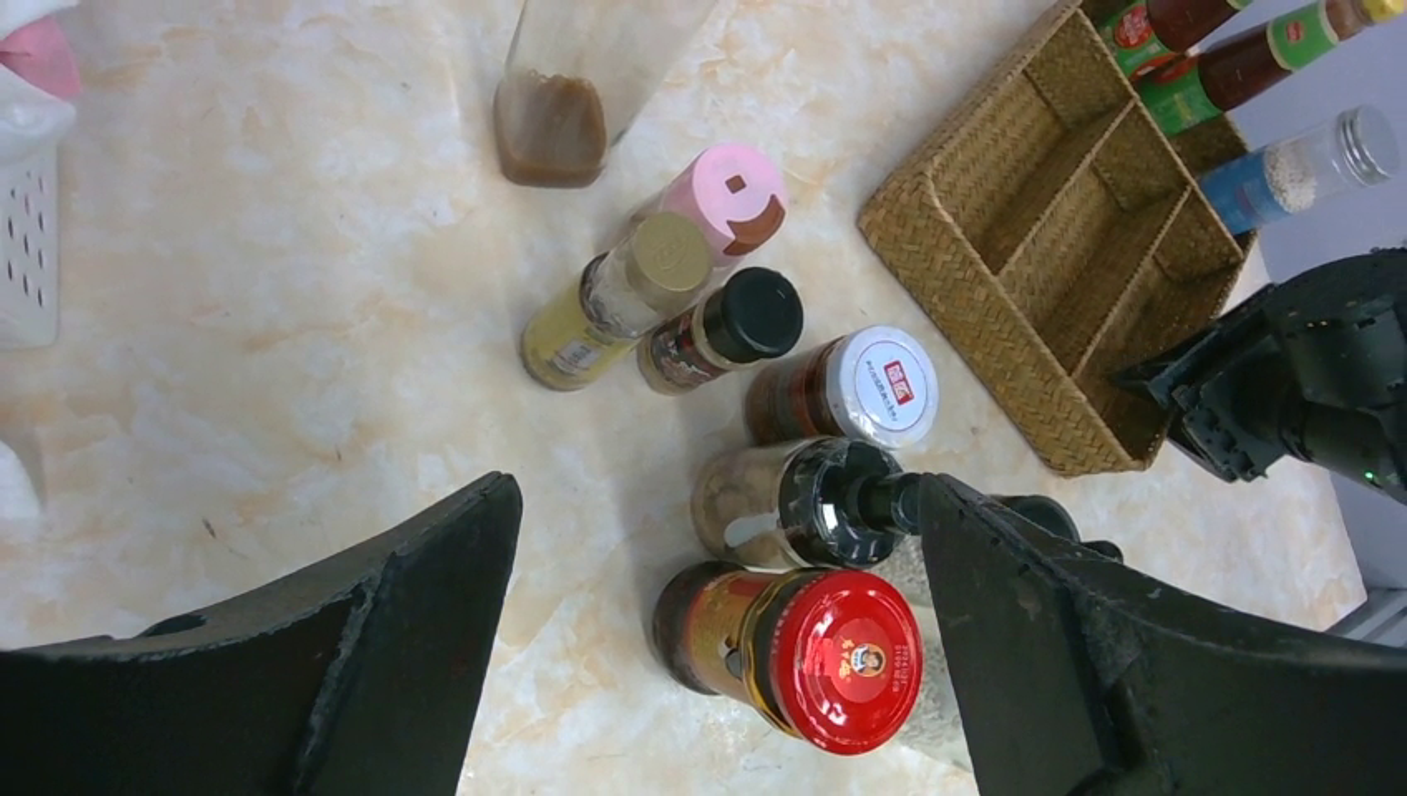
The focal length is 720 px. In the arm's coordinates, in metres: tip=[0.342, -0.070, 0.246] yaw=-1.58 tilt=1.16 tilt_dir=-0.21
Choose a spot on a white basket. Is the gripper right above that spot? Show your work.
White basket: pixel (42, 314)
Spot straight below the gripper: (517, 542)
Offset right in the image ≈ -0.188 m
Offset up in the image ≈ 0.078 m
Image right, in the arm's axes = (cos(yaw), sin(yaw)) = (cos(-1.58), sin(-1.58)) = (-0.009, -1.000)
Image up, in the arm's axes = (-sin(yaw), cos(yaw)) = (1.000, -0.009)
Move = offset right * image right + offset up * image up = -0.188 * (-0.009, -1.000) + 0.078 * (1.000, -0.009) = (0.080, 0.187) m
New position = tip + move = (0.342, -0.070) + (0.080, 0.187) = (0.422, 0.117) m
Distance to move = sqrt(0.080^2 + 0.187^2) = 0.203 m
Lined up (within 0.02 m)? 0.203 >= 0.02, so no
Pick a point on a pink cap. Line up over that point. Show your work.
Pink cap: pixel (725, 194)
Spot straight below the gripper: (517, 542)
Offset right in the image ≈ 0.058 m
Offset up in the image ≈ 0.143 m
Image right, in the arm's axes = (cos(yaw), sin(yaw)) = (cos(-1.58), sin(-1.58)) = (-0.009, -1.000)
Image up, in the arm's axes = (-sin(yaw), cos(yaw)) = (1.000, -0.009)
Move = offset right * image right + offset up * image up = 0.058 * (-0.009, -1.000) + 0.143 * (1.000, -0.009) = (0.142, -0.059) m
New position = tip + move = (0.342, -0.070) + (0.142, -0.059) = (0.484, -0.129) m
Distance to move = sqrt(0.142^2 + (-0.059)^2) = 0.154 m
Lined up already (within 0.02 m)? 0.154 >= 0.02, so no
